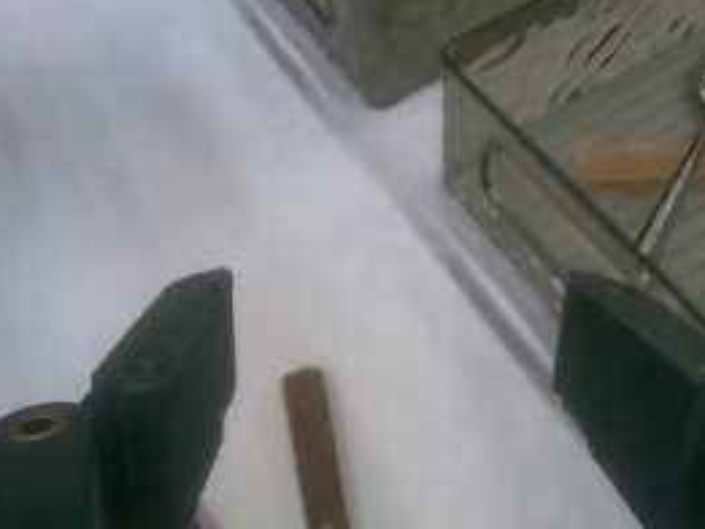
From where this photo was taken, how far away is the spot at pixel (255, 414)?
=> 9.2 inches
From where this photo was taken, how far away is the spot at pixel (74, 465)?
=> 2.3 inches
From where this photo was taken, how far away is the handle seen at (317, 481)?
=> 8.3 inches
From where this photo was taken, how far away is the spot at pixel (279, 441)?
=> 9.0 inches
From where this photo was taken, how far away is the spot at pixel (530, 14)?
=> 8.9 inches
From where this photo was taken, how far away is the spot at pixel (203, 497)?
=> 8.7 inches
